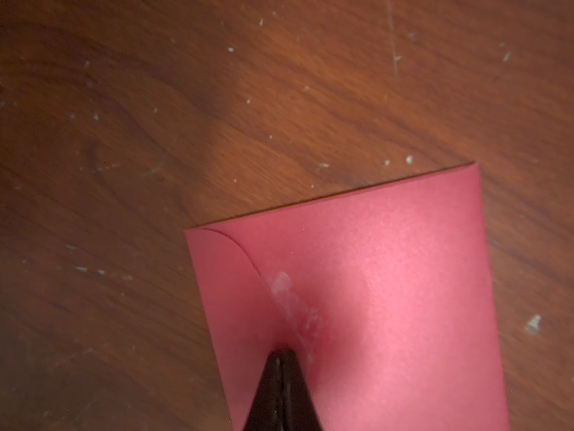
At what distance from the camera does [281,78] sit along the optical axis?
0.284 feet

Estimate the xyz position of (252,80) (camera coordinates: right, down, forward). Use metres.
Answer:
(-0.012, -0.045, 0.087)

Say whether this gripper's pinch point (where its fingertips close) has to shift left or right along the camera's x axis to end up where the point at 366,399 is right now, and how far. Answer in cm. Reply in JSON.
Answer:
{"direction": "right", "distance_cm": 3.2}

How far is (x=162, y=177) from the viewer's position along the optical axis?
9.1cm

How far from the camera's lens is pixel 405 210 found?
8.8cm

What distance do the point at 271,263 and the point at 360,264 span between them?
0.109 ft

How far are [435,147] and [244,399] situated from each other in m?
0.117

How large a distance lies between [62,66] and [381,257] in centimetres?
13.4

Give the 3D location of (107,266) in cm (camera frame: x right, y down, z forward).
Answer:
(-7.1, 1.9, 9.5)

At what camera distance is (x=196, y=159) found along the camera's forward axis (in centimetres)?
9.0

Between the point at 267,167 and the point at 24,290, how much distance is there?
112mm

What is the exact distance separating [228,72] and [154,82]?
27 mm

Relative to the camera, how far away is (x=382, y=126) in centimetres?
8.7

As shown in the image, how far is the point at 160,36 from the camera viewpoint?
3.41 inches

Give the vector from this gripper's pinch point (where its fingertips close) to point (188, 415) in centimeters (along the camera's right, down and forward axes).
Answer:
(-4.0, 2.5, 0.5)

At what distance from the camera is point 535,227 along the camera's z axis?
0.292 feet

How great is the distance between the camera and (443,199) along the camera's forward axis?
0.088m

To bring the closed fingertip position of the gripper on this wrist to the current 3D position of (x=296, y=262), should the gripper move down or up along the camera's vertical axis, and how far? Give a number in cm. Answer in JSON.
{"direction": "up", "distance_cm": 3.6}

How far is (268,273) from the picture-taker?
3.60 inches

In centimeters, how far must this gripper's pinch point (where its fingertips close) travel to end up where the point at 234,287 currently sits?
3.3

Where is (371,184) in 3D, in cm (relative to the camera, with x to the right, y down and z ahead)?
(3.1, -1.0, 8.9)

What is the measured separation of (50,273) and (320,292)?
0.357ft
